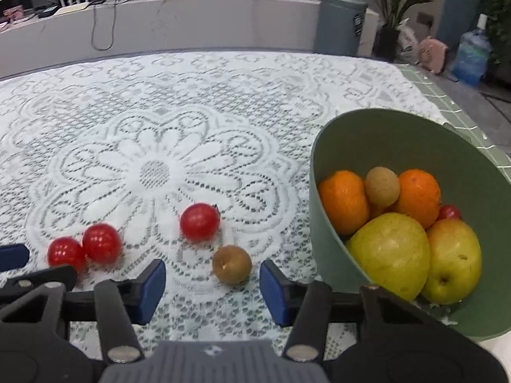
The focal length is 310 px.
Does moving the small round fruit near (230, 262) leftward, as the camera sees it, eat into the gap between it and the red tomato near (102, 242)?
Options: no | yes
yes
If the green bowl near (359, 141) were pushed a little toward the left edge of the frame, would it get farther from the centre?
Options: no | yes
no
